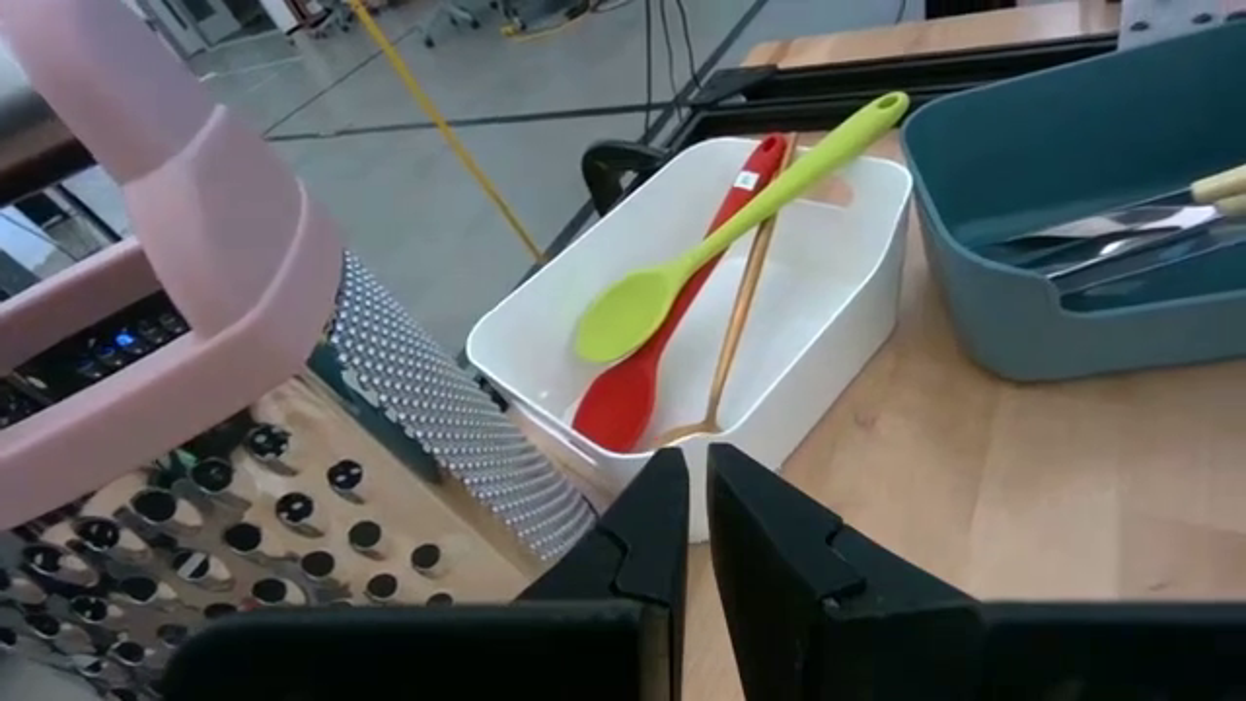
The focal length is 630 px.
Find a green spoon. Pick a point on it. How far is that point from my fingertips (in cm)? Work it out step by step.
Where the fingertips would meet: at (686, 467), depth ≈ 11.0 cm
Green spoon: at (620, 320), depth ≈ 33.0 cm
Ahead = object depth − fingertip depth = 33.0 − 11.0 = 22.0 cm
Right of the fingertips ≈ -1.4 cm
Down from the fingertips ≈ -3.8 cm
Distance = √(ahead² + right² + down²) = √(22.0² + (-1.4)² + (-3.8)²) = 22.4 cm
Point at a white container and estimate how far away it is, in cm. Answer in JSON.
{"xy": [828, 291], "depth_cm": 35.5}
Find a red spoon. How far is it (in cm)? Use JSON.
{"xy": [616, 405], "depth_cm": 31.7}
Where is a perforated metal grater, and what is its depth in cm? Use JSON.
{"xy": [261, 456], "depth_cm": 13.0}
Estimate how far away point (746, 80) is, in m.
0.536
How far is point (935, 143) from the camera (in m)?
0.324
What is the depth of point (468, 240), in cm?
239.1
